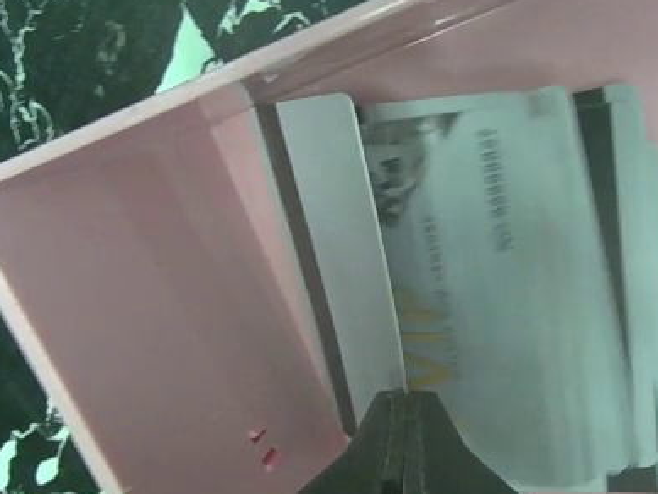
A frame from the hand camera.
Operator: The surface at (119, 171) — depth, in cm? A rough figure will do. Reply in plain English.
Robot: The surface at (119, 171) sits 15 cm from the camera.
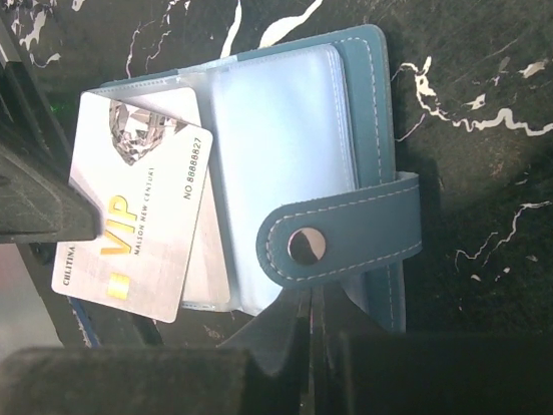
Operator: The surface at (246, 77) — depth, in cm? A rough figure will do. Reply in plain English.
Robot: The surface at (246, 77) sits 15 cm from the camera.
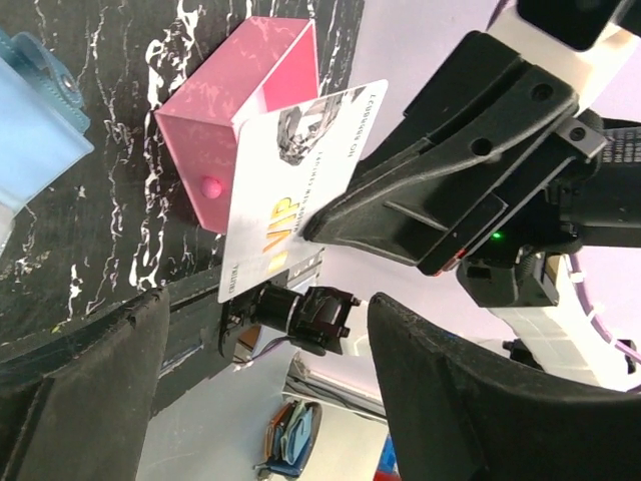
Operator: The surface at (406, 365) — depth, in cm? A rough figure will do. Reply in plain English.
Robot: The surface at (406, 365) sits 11 cm from the camera.
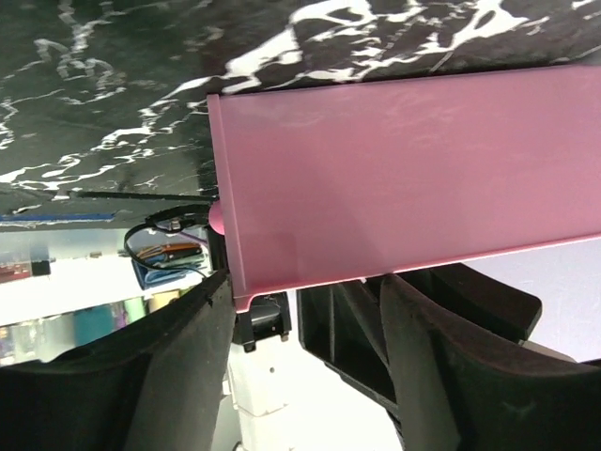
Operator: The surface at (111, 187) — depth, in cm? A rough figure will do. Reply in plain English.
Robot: The surface at (111, 187) sits 26 cm from the camera.
